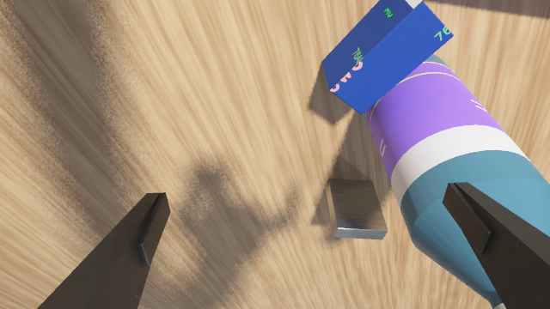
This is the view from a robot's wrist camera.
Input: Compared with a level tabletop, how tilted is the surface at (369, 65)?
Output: 0 degrees
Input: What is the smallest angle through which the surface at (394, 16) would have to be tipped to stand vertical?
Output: 0 degrees
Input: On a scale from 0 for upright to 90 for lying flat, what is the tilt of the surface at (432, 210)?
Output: 30 degrees
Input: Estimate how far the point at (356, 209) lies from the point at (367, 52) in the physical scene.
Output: 156 millimeters
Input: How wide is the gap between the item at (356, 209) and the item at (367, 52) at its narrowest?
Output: 108 millimeters
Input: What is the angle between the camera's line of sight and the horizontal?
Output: 48 degrees
